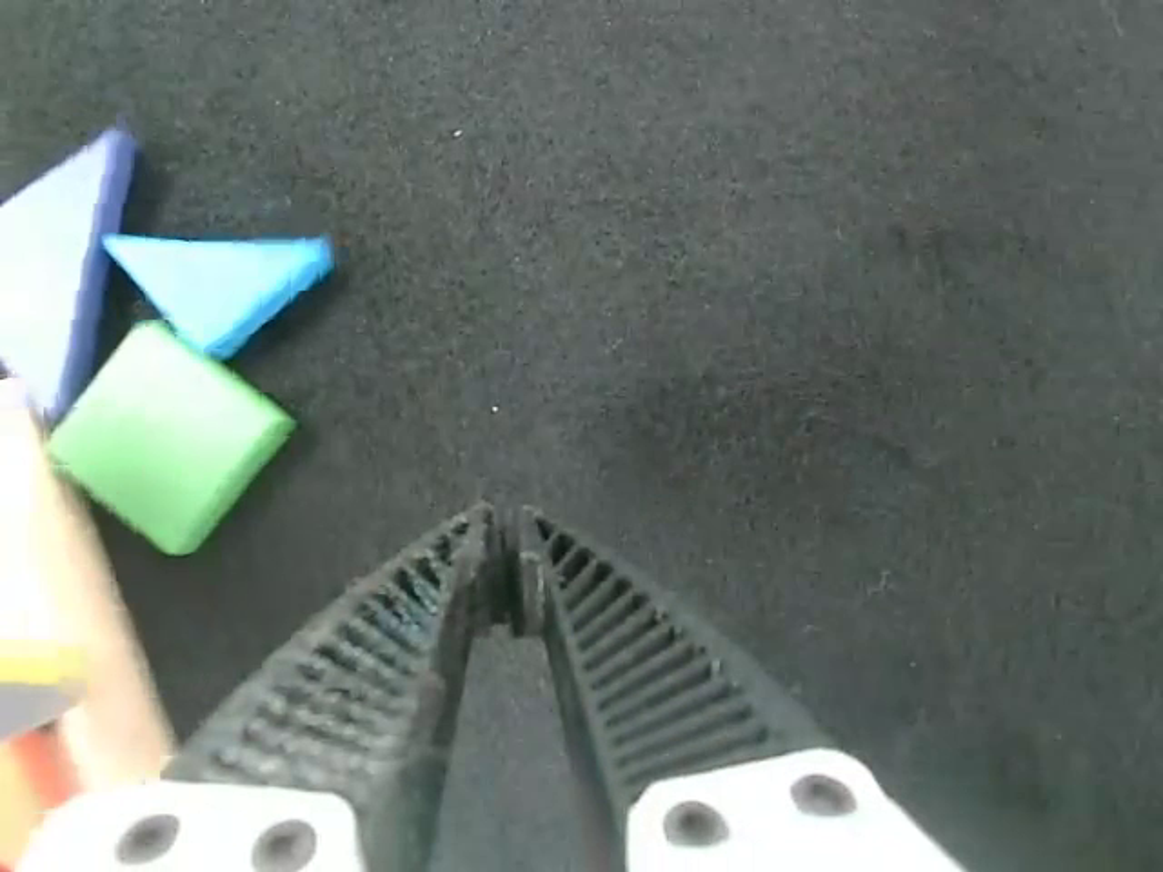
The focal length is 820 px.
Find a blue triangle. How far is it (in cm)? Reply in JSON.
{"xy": [228, 282], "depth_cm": 17.9}
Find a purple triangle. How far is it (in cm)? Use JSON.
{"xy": [64, 273], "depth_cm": 18.2}
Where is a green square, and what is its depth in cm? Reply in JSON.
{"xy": [173, 436], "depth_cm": 17.4}
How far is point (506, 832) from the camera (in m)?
0.168
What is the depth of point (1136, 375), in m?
0.173
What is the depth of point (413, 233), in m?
0.183
